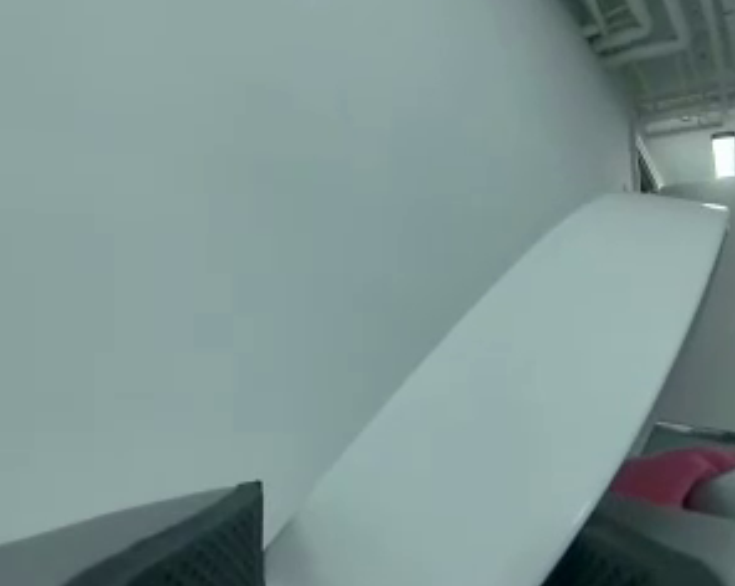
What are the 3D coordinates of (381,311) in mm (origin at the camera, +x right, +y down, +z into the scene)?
(24, 33, 663)

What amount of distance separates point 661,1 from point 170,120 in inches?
85.37

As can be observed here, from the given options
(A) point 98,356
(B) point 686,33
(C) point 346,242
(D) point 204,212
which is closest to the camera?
(A) point 98,356

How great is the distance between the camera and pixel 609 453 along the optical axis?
0.057 meters

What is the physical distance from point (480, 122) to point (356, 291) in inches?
22.80

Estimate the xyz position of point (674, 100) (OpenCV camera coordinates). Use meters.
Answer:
(2.071, -1.357, 1.954)

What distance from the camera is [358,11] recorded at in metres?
0.644

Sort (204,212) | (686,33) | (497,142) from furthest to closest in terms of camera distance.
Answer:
(686,33) → (497,142) → (204,212)

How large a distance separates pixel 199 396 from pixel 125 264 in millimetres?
192

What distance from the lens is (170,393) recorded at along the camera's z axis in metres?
0.442

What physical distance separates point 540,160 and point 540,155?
1.7cm

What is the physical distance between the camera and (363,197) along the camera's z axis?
64.4 cm

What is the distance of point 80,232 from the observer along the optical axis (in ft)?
1.263

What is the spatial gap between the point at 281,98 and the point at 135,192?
0.266 meters

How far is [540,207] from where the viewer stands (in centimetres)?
106.8

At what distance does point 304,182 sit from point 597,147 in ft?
5.050

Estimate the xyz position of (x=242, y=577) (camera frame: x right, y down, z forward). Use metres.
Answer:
(-0.031, 0.067, 0.074)

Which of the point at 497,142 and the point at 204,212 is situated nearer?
the point at 204,212

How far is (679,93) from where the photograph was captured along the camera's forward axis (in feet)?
6.191

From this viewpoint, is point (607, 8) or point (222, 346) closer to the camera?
point (222, 346)

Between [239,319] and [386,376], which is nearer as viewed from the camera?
[239,319]

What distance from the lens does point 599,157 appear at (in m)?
1.495

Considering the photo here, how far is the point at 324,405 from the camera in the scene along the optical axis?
58.3cm
